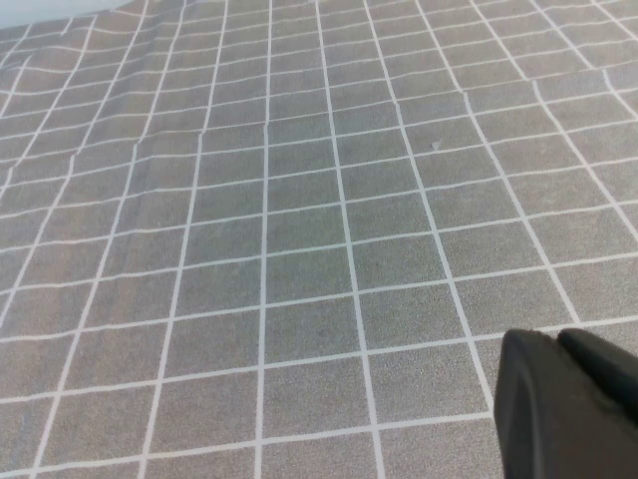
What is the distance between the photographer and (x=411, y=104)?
19.47 inches

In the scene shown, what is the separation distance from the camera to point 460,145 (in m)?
0.443

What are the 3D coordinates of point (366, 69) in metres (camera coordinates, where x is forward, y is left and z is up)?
(0.550, -0.046, 0.166)

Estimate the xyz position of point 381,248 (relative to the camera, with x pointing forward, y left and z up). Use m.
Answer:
(0.370, -0.040, 0.002)

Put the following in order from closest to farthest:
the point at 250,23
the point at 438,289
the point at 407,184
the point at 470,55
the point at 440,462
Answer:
the point at 440,462
the point at 438,289
the point at 407,184
the point at 470,55
the point at 250,23

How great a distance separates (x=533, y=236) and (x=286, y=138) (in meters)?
0.211

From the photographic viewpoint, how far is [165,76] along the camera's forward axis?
59.8cm

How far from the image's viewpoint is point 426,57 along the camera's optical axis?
1.800 ft

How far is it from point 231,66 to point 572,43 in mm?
311

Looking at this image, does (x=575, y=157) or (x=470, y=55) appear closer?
(x=575, y=157)

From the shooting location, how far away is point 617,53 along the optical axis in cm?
50.5

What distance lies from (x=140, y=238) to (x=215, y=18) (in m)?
0.377

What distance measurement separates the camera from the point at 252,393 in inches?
12.19

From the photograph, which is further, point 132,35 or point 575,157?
point 132,35

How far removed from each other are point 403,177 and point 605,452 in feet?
1.168

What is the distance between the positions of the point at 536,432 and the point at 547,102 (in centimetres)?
43.7

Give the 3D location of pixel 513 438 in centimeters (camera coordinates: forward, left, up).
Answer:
(10.3, -3.4, -3.1)

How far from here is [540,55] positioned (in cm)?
52.2

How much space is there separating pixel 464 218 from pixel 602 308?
0.326 ft

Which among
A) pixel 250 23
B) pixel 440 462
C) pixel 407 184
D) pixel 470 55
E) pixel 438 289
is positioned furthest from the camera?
pixel 250 23

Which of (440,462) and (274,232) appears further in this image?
(274,232)

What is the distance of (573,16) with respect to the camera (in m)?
0.565

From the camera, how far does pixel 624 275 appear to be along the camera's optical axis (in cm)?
33.3
